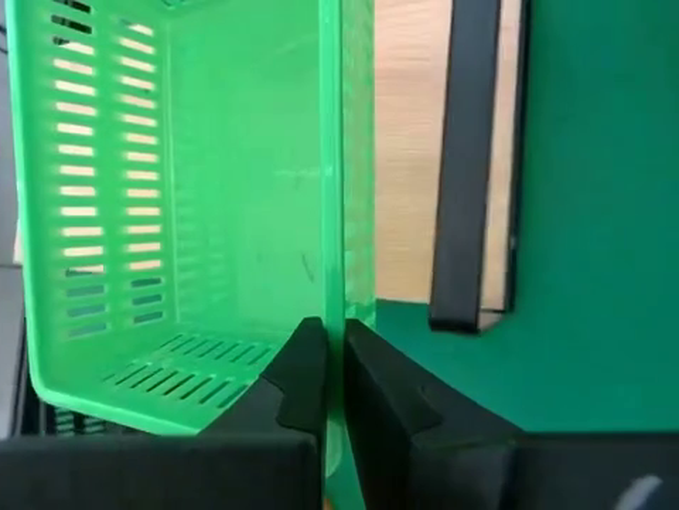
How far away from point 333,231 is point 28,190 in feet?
0.366

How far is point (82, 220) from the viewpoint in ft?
0.519

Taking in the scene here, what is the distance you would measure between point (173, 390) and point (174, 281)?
0.193 ft

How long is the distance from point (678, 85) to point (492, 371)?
0.172 meters

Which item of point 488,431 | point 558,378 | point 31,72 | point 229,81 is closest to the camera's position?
point 488,431

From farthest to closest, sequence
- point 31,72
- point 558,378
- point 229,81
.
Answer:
point 558,378, point 229,81, point 31,72

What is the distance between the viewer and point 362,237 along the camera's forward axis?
0.121m

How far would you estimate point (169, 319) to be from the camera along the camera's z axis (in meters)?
0.184

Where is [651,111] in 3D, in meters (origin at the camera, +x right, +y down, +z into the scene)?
(0.158, -0.073, 0.247)

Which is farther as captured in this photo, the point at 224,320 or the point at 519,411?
the point at 519,411

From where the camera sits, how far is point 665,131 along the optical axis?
0.243 metres

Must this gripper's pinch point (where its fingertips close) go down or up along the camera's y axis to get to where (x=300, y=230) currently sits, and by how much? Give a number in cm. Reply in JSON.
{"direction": "up", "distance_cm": 2.9}

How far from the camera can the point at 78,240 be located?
0.157 metres

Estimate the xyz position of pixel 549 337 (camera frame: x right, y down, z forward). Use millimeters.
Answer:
(111, 44, 253)

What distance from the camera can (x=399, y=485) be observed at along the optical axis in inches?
2.60

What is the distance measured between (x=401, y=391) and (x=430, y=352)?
8.52 inches

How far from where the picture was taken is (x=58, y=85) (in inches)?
5.94

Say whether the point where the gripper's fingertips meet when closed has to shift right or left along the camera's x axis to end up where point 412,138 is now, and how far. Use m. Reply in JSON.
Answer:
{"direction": "right", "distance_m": 0.039}

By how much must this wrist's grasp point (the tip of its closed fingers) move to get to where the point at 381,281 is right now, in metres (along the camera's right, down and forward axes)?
(0.022, -0.006, 0.142)

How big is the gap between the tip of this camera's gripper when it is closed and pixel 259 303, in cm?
7.1

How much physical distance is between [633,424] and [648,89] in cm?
16.8

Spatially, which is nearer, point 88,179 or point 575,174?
point 88,179

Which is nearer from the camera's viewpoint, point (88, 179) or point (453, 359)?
point (88, 179)

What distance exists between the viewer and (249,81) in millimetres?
170

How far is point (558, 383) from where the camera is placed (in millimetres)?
249

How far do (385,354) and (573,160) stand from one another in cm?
22.2

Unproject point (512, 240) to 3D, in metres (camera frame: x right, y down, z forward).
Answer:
(0.086, -0.007, 0.236)
